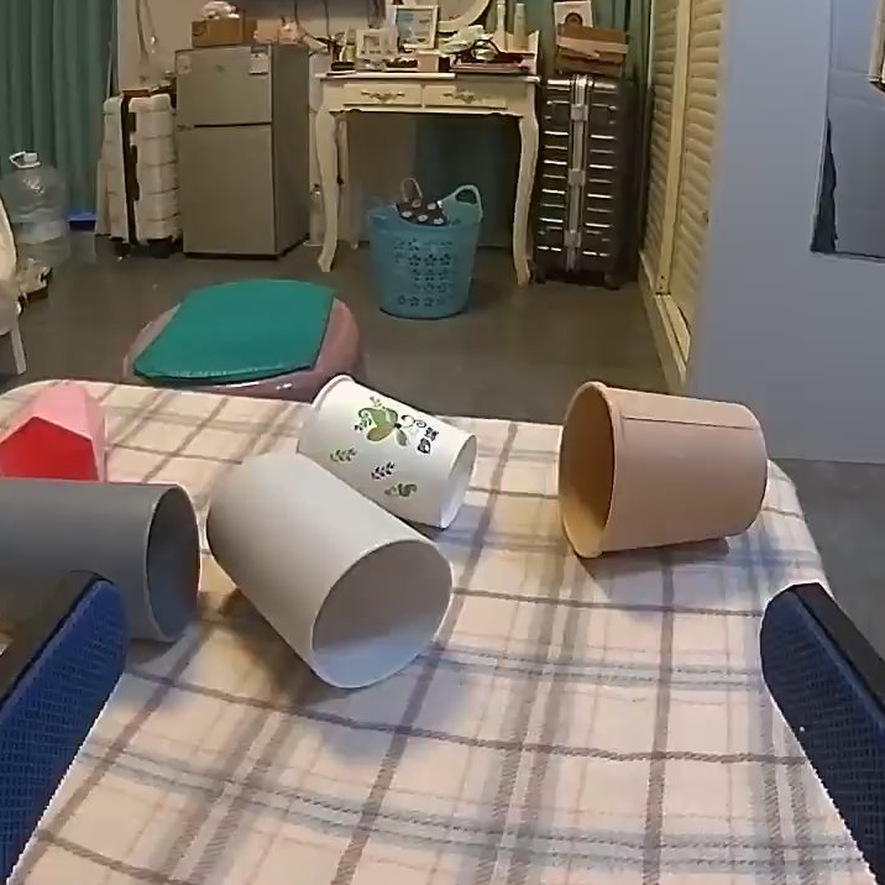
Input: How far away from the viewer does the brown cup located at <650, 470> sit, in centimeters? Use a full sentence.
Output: The camera sees the brown cup located at <650, 470> at a depth of 34.3 cm.
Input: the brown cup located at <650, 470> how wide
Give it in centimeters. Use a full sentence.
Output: The brown cup located at <650, 470> is approximately 7.4 cm in width.
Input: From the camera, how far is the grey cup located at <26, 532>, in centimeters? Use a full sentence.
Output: The range from the camera to the grey cup located at <26, 532> is 28.5 cm.
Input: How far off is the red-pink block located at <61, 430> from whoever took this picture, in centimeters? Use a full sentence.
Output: The red-pink block located at <61, 430> sits 37.4 cm from the camera.
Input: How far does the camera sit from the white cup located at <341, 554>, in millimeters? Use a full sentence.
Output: The white cup located at <341, 554> has a depth from the camera of 274 mm.
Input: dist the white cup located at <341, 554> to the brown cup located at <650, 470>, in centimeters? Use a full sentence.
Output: distance from the white cup located at <341, 554> to the brown cup located at <650, 470> is roughly 15.1 cm
